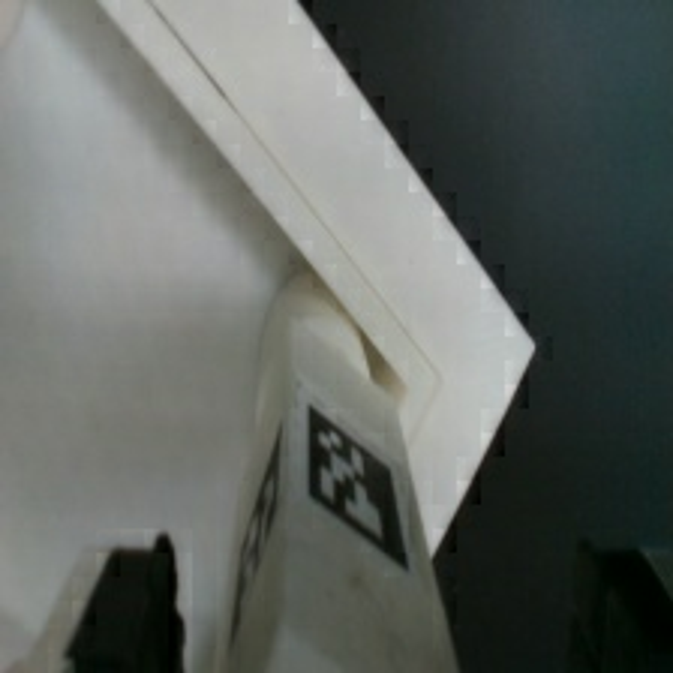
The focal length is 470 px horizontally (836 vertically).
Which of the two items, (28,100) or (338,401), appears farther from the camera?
(28,100)

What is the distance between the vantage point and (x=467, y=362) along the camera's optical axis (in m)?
0.136

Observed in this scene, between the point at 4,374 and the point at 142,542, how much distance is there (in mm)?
52

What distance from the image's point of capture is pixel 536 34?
5.88 inches

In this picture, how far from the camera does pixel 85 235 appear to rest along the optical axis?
0.467 feet

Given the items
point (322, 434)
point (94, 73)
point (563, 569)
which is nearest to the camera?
point (322, 434)

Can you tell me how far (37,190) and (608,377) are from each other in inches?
7.63

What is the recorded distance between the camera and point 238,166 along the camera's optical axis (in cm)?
11.8

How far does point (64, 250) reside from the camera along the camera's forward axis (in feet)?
0.468

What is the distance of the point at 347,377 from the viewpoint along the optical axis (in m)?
0.114

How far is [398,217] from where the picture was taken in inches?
4.93

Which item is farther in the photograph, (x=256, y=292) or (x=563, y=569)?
(x=563, y=569)

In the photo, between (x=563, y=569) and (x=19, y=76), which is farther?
(x=563, y=569)

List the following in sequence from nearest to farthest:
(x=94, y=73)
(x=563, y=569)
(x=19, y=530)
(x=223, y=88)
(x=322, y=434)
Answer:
(x=322, y=434), (x=223, y=88), (x=94, y=73), (x=19, y=530), (x=563, y=569)

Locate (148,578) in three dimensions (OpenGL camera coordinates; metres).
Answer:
(-0.030, -0.022, -0.074)

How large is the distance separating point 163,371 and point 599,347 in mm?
152

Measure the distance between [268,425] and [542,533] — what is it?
0.133 m

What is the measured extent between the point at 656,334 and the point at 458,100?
9.3cm

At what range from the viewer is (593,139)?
0.158 m

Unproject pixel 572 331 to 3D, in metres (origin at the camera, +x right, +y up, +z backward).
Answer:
(0.083, 0.000, -0.171)

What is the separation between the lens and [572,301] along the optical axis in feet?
0.553

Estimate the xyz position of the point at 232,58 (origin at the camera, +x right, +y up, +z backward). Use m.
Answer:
(-0.026, 0.036, -0.113)
